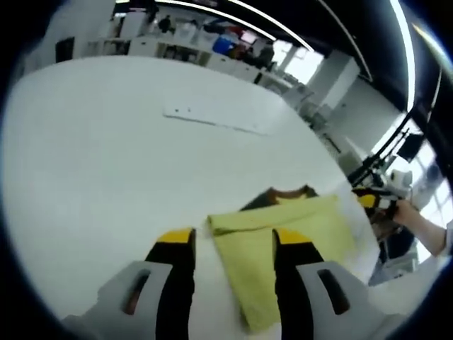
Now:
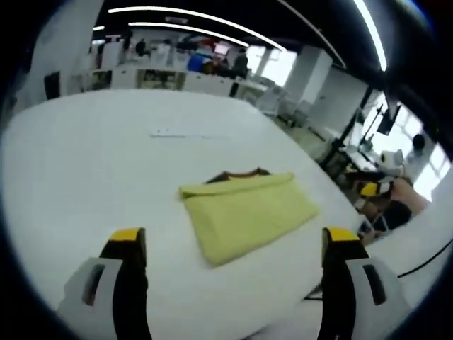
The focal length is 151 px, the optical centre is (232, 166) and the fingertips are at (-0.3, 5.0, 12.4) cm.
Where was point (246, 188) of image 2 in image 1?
[294, 218]
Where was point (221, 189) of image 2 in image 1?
[265, 221]
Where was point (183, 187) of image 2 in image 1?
[215, 218]
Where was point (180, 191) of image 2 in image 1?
[210, 223]
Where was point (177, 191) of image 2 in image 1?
[205, 221]
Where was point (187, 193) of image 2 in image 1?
[222, 229]
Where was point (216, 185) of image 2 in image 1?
[258, 213]
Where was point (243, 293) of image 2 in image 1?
out of view
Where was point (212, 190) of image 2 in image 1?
[254, 224]
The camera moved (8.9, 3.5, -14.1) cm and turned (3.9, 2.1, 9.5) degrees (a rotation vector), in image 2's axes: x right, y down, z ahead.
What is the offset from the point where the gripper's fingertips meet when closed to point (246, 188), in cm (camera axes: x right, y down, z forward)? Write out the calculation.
Same point in image 1: (294, 218)
Lens distortion: too large to triangulate
Estimated depth ≈ 39.0 cm
Right of the camera = (x - centre x) × depth / focal length = (246 - 232) × 39.0 / 151 = 3.6 cm
Down from the camera = (y - centre y) × depth / focal length = (188 - 166) × 39.0 / 151 = 5.7 cm
From the fingertips = (right, down, depth) - fingertips = (3.6, 5.7, 39.0) - (-0.3, 5.0, 12.4) = (3.9, 0.7, 26.6) cm
Is that point where the fingertips would close? no
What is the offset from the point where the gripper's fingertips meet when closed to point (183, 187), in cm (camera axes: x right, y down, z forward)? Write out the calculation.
Same point in image 1: (215, 218)
Lens distortion: small
Without the rotation = (215, 218) rotated by (-3.9, -2.1, -9.5) degrees = (219, 233)
Parallax in y = 233 - 187 = 46 px
Pixels from centre = 233 - 166 = 67 px
Depth = (focal length × move down - pixels from centre × move ahead) / parallax = (151 × 3.5 - 67 × (-14.1)) / 46 = (528.5 - (-944.7)) / 46 = 1473.2 / 46 = 32.0 cm
Right of the camera ≈ -10.9 cm
Down from the camera ≈ 4.7 cm
From the fingertips = (right, down, depth) - fingertips = (-10.9, 4.7, 32.0) - (-0.3, 5.0, 12.4) = (-10.6, -0.3, 19.6) cm
Is that point where the fingertips would close? no
